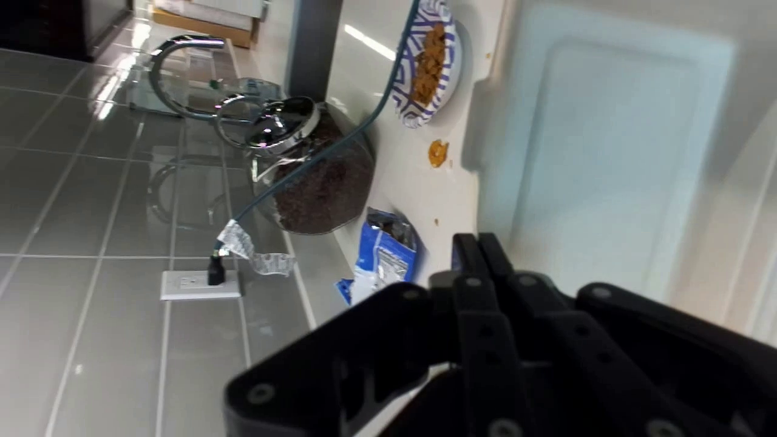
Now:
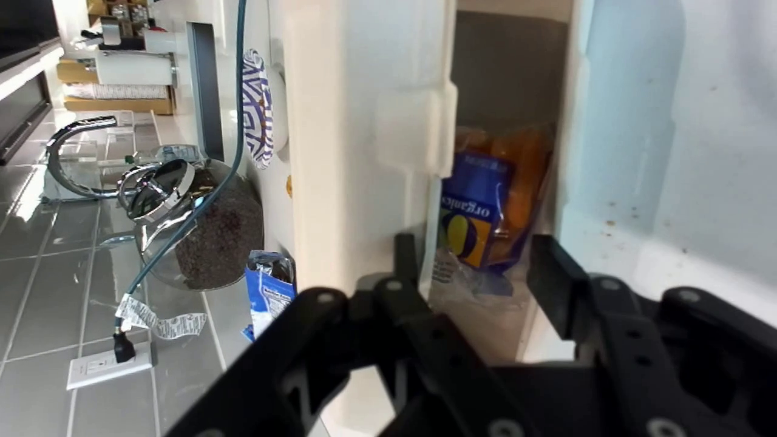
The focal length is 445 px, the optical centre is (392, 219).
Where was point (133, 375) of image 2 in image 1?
[223, 300]
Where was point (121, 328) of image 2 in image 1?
[219, 252]
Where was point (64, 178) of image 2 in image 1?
[161, 90]
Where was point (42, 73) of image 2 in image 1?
out of view
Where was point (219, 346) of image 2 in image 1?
[304, 293]
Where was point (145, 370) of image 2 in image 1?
[234, 298]
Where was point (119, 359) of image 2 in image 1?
[211, 281]
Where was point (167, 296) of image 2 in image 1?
[259, 230]
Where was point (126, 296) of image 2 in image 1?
[232, 222]
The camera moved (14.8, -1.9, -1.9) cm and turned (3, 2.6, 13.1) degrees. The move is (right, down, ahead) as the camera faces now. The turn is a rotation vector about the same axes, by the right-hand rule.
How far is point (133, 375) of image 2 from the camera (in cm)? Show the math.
Match in image 1: (223, 300)
Lens distortion: small
With the camera's turn undone = (223, 300) rotated by (-3, -2.6, -13.1) degrees = (224, 366)
Disparity in x = 224 - 133 = 91 px
Pixels from centre = 224 - 392 = -168 px
Depth = (focal length * move right - pixels from centre * move ahead) / disparity = (445 * 14.8 - (-168) * (-1.9)) / 91 = (6586 - 319.2) / 91 = 6266.8 / 91 = 68.9 cm
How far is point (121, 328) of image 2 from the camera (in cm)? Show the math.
Match in image 1: (219, 252)
Lens distortion: small
With the camera's turn undone = (219, 252) rotated by (-3, -2.6, -13.1) degrees = (209, 318)
Disparity in x = 209 - 121 = 88 px
Pixels from centre = 209 - 392 = -183 px
Depth = (focal length * move right - pixels from centre * move ahead) / disparity = (445 * 14.8 - (-183) * (-1.9)) / 88 = (6586 - 347.7) / 88 = 6238.3 / 88 = 70.9 cm
